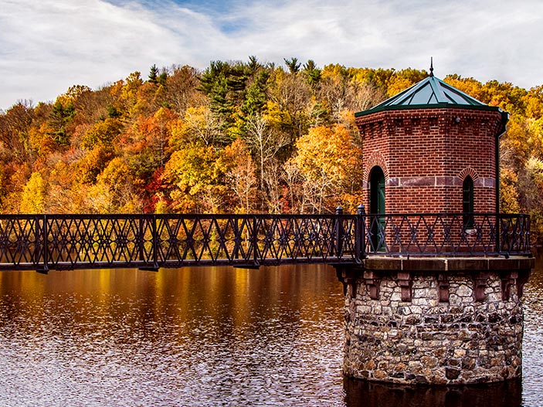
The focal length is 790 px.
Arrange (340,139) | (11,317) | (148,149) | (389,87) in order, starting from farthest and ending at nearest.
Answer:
(389,87) → (148,149) → (340,139) → (11,317)

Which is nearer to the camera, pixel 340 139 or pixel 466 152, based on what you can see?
pixel 466 152

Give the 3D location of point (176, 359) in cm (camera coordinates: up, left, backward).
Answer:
(-455, 277, -2287)

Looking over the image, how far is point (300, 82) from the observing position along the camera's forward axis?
67.0 meters

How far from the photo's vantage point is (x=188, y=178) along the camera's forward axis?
55495mm

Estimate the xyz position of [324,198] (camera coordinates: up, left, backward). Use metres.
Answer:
(0.30, -3.50, -51.67)

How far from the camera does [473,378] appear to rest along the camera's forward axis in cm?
1864

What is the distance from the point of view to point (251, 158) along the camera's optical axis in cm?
5605

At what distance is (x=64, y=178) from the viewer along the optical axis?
2622 inches

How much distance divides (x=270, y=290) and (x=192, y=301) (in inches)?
180

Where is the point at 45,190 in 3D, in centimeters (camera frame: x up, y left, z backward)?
(115, 1975, -6832)

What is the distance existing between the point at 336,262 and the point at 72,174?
50493 millimetres

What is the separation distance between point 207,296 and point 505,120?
712 inches

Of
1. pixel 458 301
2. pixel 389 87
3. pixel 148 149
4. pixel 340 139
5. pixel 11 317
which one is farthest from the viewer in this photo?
pixel 389 87

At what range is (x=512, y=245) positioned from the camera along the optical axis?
1923 centimetres

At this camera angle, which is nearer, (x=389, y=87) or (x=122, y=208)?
(x=122, y=208)

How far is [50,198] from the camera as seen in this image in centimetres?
6547

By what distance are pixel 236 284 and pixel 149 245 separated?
19179mm

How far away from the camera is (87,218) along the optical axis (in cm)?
1849

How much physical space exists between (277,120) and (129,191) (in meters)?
12.3

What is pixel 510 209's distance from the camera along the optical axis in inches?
2206

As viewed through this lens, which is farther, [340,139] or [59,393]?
[340,139]

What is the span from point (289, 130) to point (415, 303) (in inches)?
1630
